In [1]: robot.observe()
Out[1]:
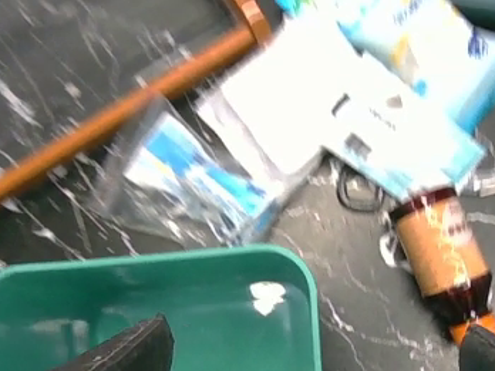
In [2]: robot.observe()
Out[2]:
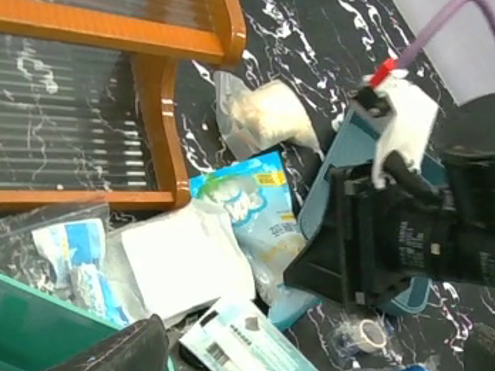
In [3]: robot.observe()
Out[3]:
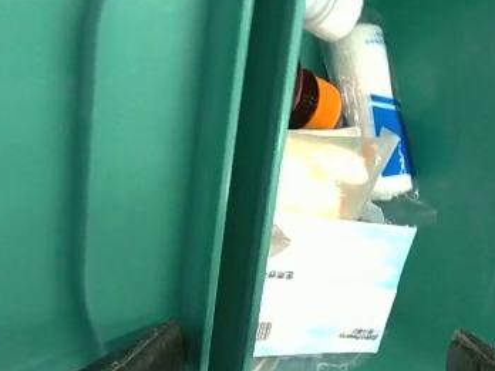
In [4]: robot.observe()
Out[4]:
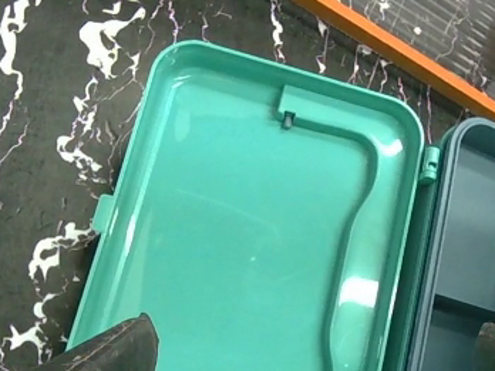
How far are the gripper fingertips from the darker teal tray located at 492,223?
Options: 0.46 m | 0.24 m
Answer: 0.24 m
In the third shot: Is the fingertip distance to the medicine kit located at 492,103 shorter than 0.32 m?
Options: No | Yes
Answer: Yes
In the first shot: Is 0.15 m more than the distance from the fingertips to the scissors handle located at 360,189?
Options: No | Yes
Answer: No
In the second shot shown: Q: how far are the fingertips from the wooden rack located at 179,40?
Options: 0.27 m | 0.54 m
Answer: 0.27 m
